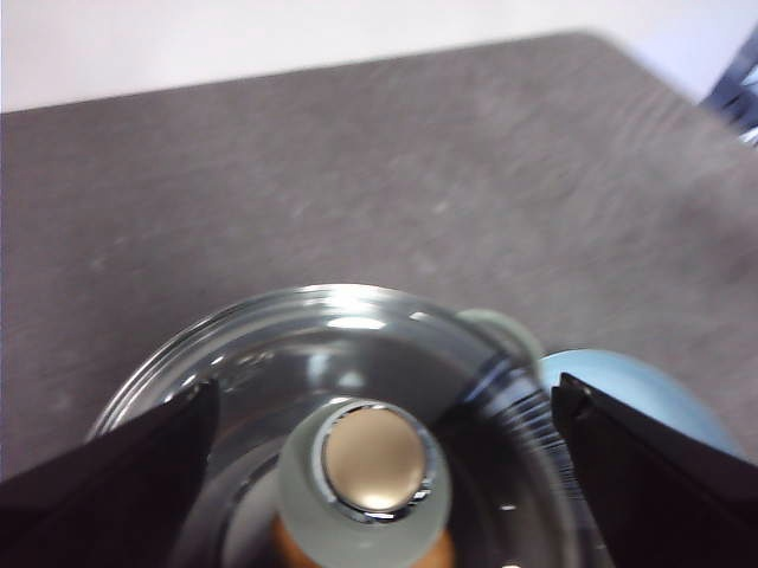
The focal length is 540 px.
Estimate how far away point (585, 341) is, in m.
0.50
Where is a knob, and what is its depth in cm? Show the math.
Location: (365, 475)
Opposite edges: (280, 483), (449, 483)
Size in the image = 449 − 280 = 169 px
Actual size ≈ 6.6 cm
Distance = focal length × actual size ÷ size in the image = 540 × 6.6 ÷ 169 = 21.1 cm
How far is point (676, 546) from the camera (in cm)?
8.8
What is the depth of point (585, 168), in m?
0.68
